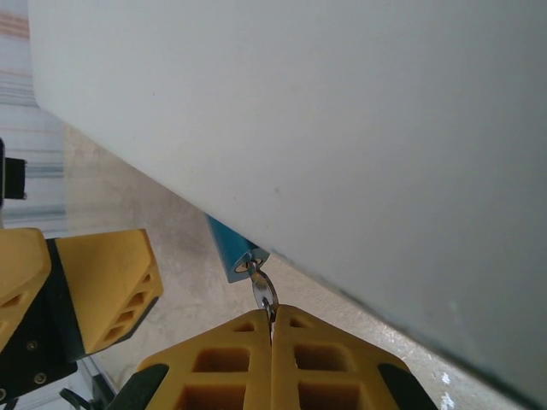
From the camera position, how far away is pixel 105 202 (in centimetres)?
37.2

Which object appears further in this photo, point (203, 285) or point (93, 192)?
point (93, 192)

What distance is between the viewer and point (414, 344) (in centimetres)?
11.4

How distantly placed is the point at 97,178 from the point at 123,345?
0.19 m

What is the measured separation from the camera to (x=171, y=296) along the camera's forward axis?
0.26 metres

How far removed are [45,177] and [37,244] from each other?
570mm

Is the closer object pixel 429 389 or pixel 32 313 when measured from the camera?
pixel 429 389

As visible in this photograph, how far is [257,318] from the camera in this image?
84 millimetres

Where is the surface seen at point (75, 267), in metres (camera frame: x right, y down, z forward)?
(-0.092, 0.030, 0.157)

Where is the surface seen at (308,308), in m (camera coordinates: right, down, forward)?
(0.016, 0.047, 0.151)

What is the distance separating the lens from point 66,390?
0.43m

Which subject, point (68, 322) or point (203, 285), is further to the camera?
point (203, 285)

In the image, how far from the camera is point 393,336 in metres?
0.12

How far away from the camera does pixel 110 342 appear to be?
157 millimetres

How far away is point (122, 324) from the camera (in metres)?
0.16

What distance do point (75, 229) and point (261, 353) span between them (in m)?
0.51

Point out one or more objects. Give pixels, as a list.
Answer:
- key [264, 289]

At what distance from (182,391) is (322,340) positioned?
0.03 m
